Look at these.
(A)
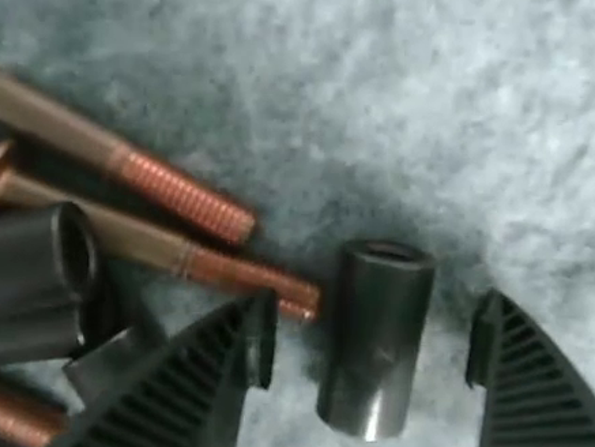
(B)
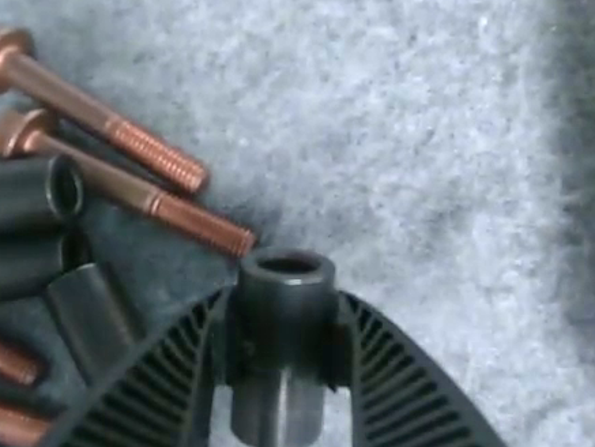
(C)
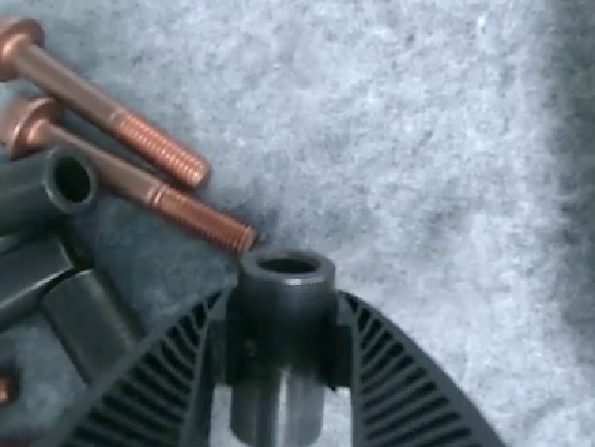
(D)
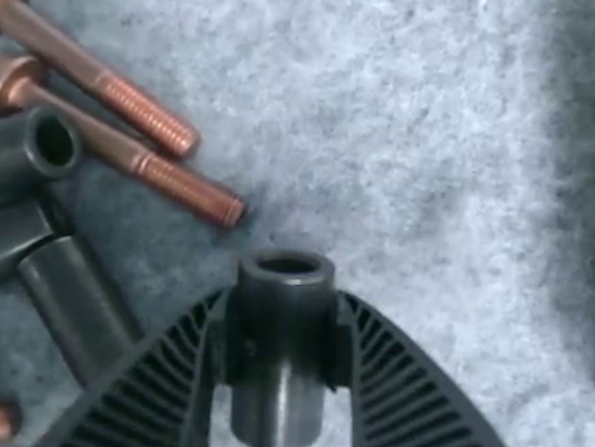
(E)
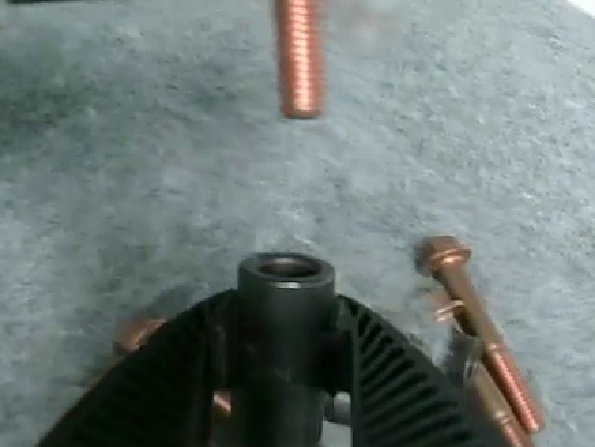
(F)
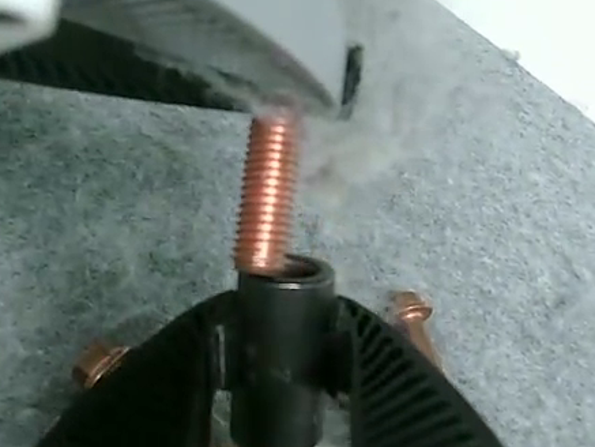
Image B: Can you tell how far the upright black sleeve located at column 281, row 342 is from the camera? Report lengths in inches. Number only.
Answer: 4.6
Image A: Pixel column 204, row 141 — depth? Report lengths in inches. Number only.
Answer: 4.6
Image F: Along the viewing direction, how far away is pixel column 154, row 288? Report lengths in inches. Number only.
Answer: 8.5
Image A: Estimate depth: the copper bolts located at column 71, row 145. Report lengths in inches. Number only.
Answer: 4.3
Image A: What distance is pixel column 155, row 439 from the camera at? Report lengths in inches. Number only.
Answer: 3.5
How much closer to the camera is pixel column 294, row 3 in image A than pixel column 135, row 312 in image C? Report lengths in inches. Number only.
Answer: 1.8
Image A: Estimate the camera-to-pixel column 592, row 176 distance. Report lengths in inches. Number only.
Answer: 4.4
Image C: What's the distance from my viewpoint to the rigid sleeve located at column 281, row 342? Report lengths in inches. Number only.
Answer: 4.6
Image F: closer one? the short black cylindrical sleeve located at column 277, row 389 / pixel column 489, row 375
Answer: short black cylindrical sleeve located at column 277, row 389
